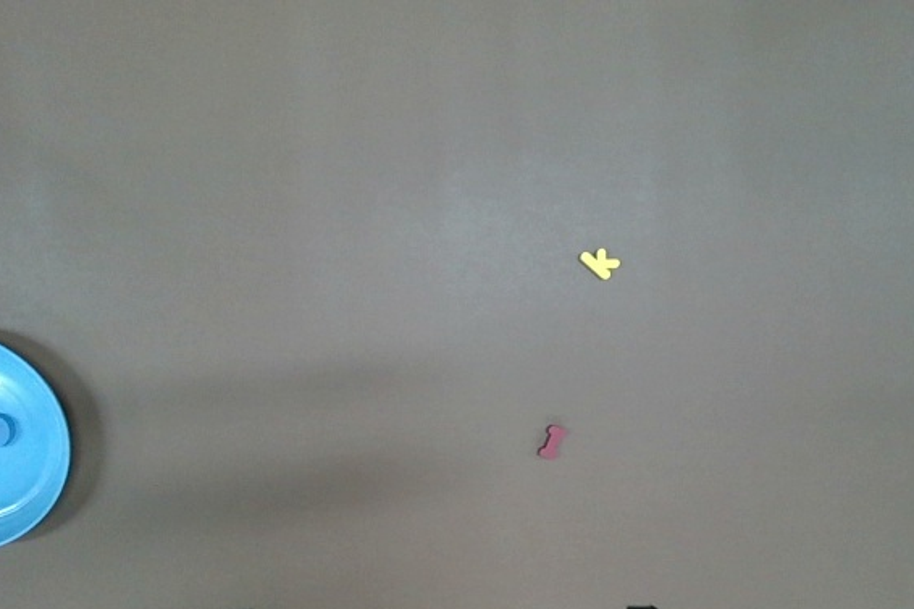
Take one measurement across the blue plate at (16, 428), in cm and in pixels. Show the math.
Actual size ≈ 16.3 cm
Opposite edges: (17, 356), (17, 538)
Apparent size = 538 − 356 = 182 px
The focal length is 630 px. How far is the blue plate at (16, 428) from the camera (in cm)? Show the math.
Distance = focal length × actual size / apparent size = 630 × 16.3 / 182 = 56.4 cm
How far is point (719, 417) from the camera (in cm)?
61.8
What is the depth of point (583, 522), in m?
0.622
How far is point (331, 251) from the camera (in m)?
0.557
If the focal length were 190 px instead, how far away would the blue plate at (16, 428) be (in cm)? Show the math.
Distance = focal length × actual size / apparent size = 190 × 16.3 / 182 = 17.0 cm
